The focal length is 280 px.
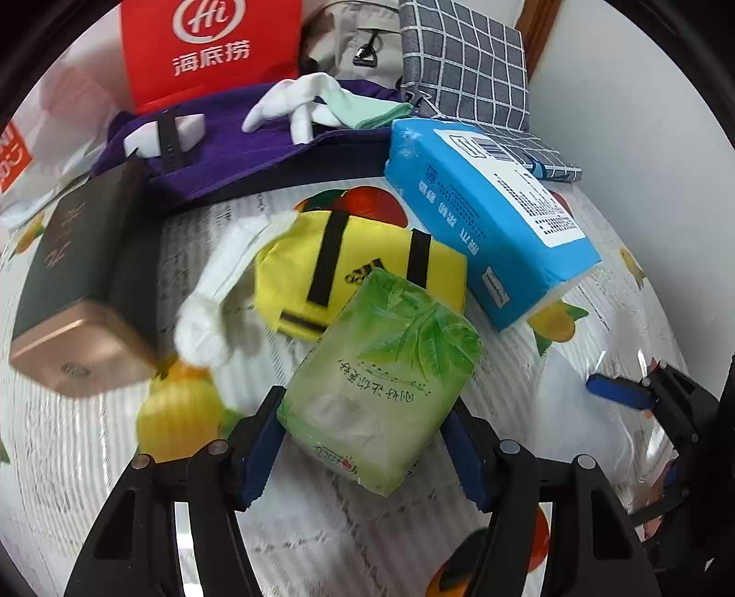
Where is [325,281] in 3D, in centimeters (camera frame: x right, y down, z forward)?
(-1.8, -1.8, 13.5)

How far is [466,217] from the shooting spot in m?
0.15

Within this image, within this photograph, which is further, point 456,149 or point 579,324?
point 579,324

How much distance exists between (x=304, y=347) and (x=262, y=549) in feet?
0.34

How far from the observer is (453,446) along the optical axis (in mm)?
93

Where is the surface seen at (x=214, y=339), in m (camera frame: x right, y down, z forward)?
(-0.067, 0.009, 0.114)

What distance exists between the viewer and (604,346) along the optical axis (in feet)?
0.56

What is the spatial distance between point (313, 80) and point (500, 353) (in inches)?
10.75

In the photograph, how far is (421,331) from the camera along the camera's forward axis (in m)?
0.10

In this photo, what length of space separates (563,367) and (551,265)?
8.2 cm

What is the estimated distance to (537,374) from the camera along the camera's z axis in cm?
14.9

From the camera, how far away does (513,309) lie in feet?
0.46

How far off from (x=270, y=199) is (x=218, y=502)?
191 mm

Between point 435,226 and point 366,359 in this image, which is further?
point 435,226

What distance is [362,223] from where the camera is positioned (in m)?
0.15

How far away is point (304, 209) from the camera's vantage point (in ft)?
0.60

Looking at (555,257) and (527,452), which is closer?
(527,452)

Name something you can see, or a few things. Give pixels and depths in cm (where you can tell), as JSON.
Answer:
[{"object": "white sock", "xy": [216, 299], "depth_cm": 12.3}, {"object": "red paper bag", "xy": [212, 51]}, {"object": "green tissue pack", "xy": [381, 381], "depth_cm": 9.7}, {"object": "big blue tissue pack", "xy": [487, 216], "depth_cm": 13.2}, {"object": "grey checked cushion", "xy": [464, 64]}]
